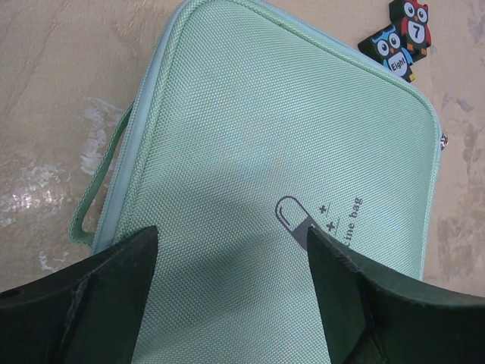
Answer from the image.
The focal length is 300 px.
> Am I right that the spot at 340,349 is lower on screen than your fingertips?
yes
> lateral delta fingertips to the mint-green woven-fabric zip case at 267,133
right 2 centimeters
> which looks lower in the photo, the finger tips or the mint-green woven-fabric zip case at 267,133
the finger tips
